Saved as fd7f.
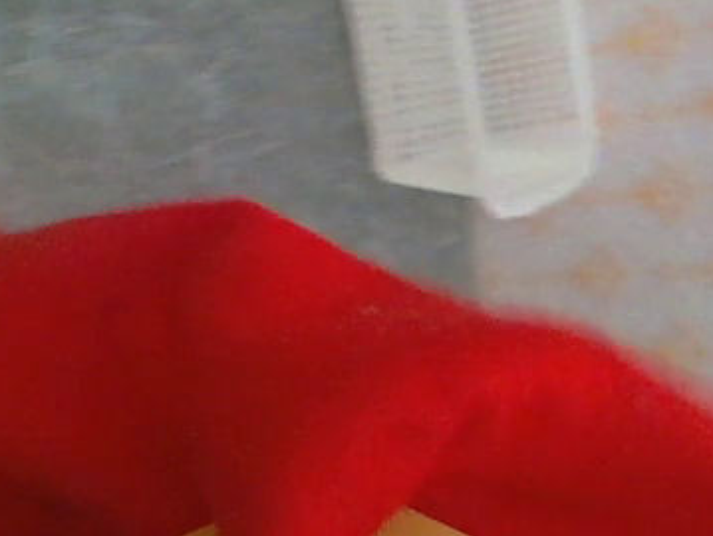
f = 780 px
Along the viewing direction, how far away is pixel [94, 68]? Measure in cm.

It's about 38.7 cm away.

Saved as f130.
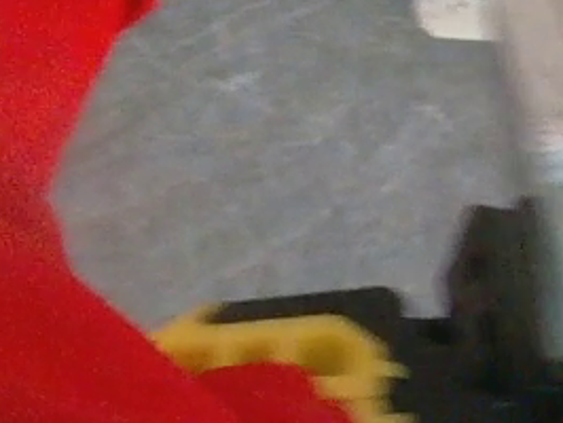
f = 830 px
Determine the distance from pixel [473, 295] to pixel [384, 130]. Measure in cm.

roughly 38.9 cm

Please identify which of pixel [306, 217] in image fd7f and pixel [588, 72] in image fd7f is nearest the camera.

Looks like pixel [306, 217] in image fd7f.

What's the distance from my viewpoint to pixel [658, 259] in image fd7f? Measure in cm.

I'd estimate 72.2 cm.

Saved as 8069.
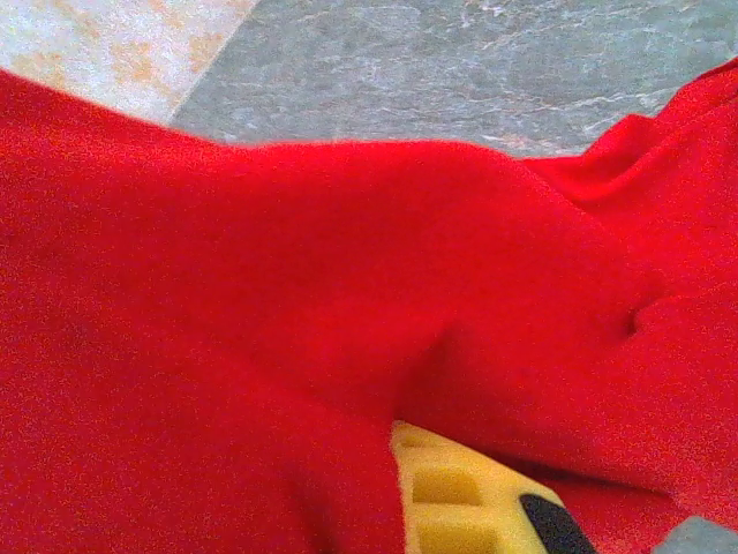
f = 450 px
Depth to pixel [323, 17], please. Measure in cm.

Somewhere near 45.1 cm.

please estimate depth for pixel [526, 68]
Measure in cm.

32.5 cm.

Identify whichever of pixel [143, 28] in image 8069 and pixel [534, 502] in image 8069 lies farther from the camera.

Farther: pixel [143, 28] in image 8069

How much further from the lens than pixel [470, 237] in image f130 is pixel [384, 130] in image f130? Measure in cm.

By about 37.3 cm.

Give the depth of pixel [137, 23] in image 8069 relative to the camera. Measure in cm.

51.8 cm from the camera.

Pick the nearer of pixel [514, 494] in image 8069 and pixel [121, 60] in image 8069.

Pixel [514, 494] in image 8069 is the nearer one.

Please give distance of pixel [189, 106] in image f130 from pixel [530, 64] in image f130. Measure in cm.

Around 33.6 cm, point to point.

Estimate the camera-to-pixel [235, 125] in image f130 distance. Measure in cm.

About 44.8 cm from the camera.

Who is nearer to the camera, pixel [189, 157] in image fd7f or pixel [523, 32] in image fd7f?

Pixel [189, 157] in image fd7f is nearer the lens.

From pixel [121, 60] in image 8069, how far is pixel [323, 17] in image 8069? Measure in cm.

I get 25.8 cm.

